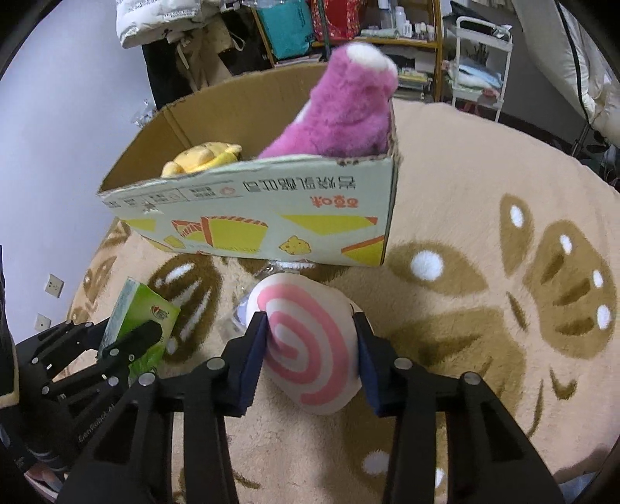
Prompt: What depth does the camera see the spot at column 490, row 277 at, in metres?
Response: The spot at column 490, row 277 sits about 0.16 m away.

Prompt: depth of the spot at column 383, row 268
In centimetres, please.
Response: Its depth is about 19 cm.

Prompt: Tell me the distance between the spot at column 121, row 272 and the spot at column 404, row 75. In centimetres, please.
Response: About 107 cm apart.

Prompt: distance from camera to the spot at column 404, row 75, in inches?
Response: About 27 in from the camera.

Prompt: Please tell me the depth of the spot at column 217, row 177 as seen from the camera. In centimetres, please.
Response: Maybe 11 cm.

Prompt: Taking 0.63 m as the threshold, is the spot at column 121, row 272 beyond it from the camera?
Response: No

